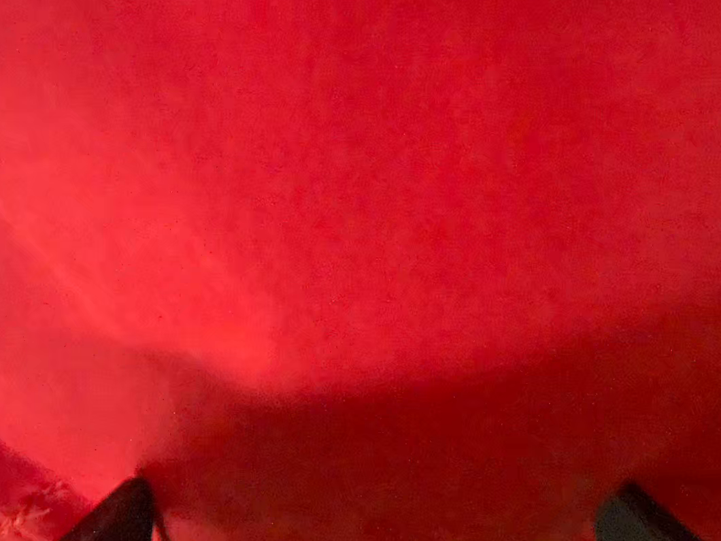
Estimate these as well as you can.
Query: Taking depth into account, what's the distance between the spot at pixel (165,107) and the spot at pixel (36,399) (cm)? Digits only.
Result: 7.0
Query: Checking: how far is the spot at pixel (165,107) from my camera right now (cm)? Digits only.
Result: 6.5
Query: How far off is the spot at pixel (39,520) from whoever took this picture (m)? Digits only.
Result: 0.110
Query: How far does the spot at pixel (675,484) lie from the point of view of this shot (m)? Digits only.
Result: 0.095
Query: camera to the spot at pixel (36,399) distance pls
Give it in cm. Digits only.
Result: 9.8
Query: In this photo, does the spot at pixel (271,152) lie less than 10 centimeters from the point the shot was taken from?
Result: Yes
